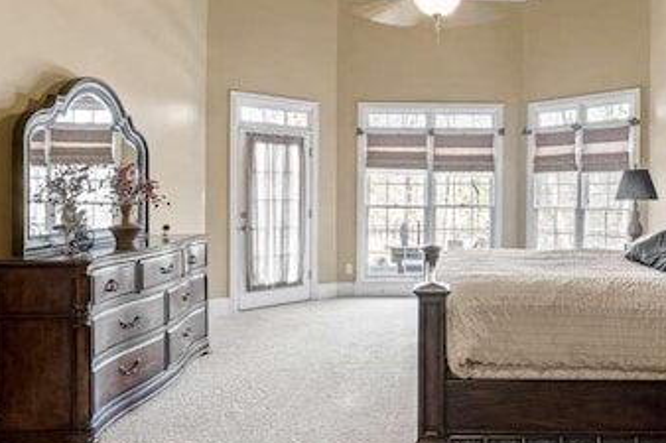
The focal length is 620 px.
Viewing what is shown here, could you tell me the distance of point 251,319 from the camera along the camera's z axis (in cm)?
611

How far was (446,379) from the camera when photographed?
295 cm

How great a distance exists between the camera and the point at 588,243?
20.1 feet

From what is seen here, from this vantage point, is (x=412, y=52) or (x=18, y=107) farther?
(x=412, y=52)

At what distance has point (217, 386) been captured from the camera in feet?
13.7

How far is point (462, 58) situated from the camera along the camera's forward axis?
683 centimetres

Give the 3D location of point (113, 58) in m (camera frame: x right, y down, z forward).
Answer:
(-1.51, -1.16, 4.62)

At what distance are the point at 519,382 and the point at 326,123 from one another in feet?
15.2

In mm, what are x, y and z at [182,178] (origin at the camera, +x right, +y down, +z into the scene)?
(-1290, -392, 5761)

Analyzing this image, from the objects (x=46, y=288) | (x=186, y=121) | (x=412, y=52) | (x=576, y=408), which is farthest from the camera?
(x=412, y=52)

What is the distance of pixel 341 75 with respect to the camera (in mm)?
7041

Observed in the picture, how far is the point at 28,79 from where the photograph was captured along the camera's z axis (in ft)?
12.4

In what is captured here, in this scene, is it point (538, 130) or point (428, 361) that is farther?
point (538, 130)

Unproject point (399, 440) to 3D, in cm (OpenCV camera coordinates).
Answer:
(35, 111, 319)

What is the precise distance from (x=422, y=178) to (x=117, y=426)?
4456 mm

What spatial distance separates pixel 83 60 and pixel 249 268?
2858 mm

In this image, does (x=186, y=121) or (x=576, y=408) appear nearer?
(x=576, y=408)

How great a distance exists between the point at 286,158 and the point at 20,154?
3.50 meters

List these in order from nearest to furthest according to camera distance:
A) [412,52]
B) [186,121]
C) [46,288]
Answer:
[46,288], [186,121], [412,52]

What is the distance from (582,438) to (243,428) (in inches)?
69.3

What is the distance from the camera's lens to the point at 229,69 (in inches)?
251

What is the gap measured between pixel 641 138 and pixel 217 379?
4308 mm

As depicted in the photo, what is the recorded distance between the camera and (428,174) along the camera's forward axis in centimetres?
710
